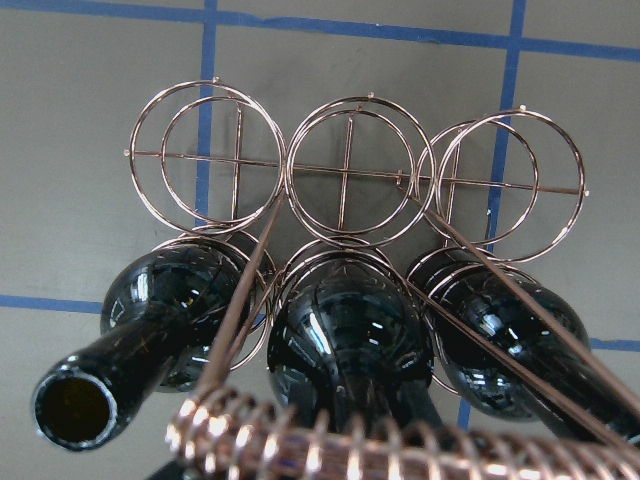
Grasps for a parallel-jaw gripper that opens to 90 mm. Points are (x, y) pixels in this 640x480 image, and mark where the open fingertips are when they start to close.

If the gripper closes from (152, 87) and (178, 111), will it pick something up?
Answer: Yes

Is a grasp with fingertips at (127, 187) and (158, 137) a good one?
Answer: Yes

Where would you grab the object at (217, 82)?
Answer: [[159, 81], [180, 108]]

